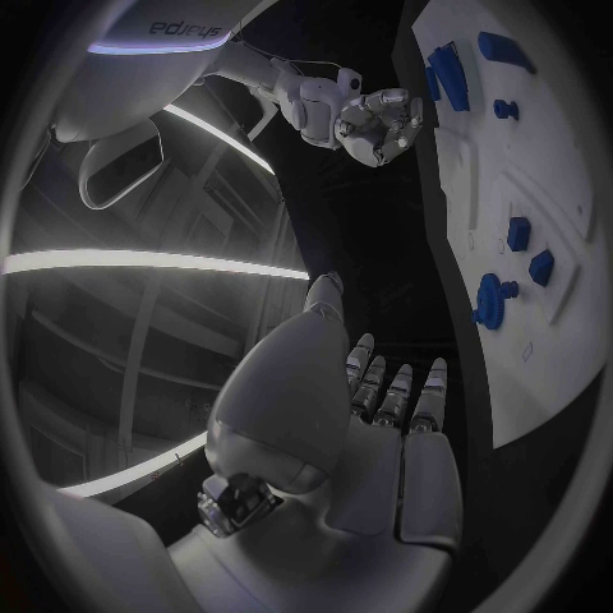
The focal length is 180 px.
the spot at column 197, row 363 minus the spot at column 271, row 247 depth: -113 cm
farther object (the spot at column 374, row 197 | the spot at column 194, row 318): the spot at column 194, row 318
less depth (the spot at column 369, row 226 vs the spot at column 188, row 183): the spot at column 369, row 226
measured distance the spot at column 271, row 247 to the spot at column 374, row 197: 264 cm
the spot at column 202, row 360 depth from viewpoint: 232 cm
